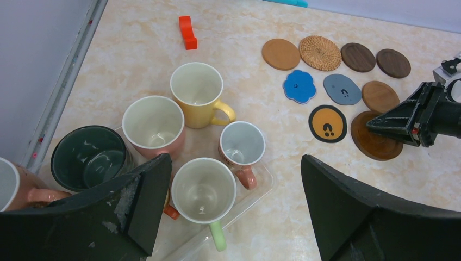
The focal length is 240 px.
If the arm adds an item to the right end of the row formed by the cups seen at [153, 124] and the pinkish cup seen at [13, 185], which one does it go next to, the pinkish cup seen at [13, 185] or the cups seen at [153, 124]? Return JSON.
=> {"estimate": "the cups"}
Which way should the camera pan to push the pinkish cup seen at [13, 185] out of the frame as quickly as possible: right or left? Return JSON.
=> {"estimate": "right"}
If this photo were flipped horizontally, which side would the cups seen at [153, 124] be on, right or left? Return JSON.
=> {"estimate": "right"}
